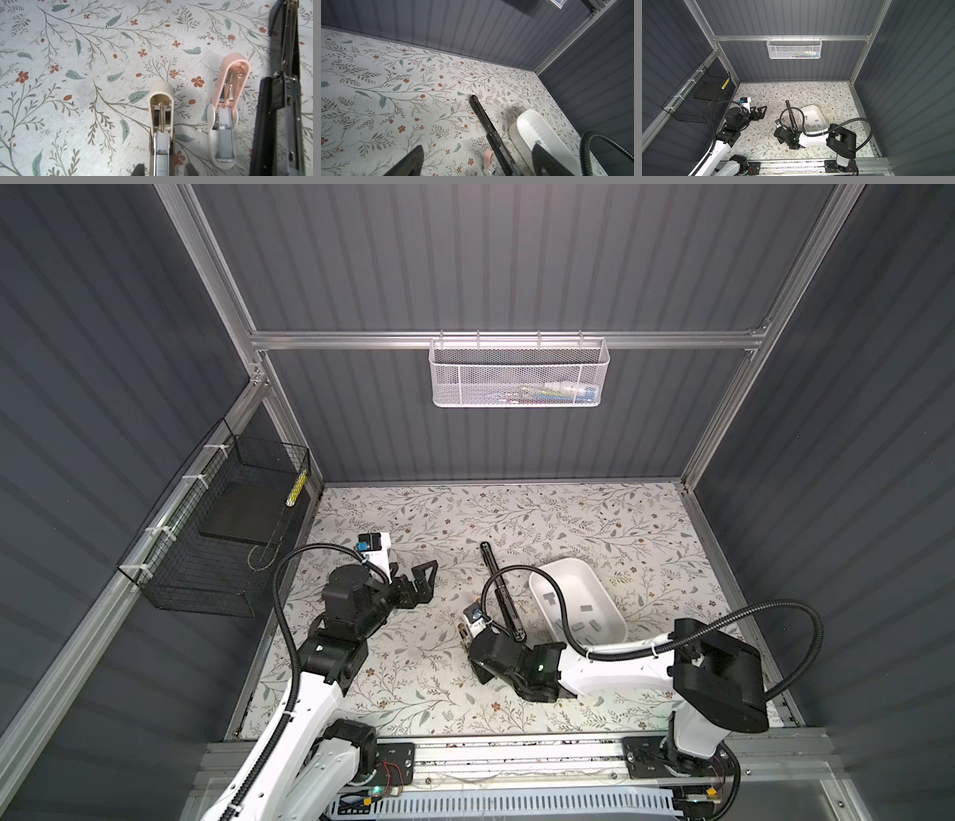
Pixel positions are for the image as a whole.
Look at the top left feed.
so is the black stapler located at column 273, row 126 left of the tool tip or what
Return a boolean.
False
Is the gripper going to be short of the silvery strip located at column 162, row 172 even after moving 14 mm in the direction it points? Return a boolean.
True
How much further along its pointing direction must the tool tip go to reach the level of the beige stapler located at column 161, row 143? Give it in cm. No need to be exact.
5 cm
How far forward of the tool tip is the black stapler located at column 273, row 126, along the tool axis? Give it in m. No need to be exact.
0.06 m
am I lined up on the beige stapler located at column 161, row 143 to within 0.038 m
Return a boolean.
True
